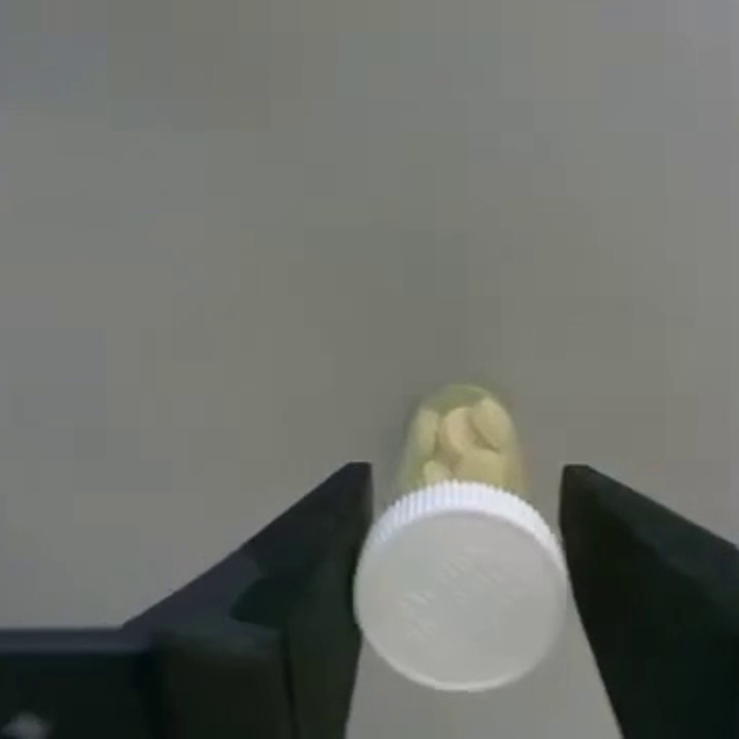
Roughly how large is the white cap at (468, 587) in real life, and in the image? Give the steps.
Physical size ≈ 2.5 cm
Endpoints: (356, 587), (567, 587)
Size in the image = 567 - 356 = 211 px
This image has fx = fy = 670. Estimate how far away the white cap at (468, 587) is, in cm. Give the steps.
Distance = focal length * physical size / size in the image = 670 * 2.5 / 211 = 7.9 cm
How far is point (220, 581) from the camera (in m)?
0.07
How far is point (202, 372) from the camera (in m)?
0.14
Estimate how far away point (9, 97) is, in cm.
13.4
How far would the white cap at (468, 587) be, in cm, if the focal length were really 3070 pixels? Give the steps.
Distance = focal length * physical size / size in the image = 3070 * 2.5 / 211 = 36.4 cm
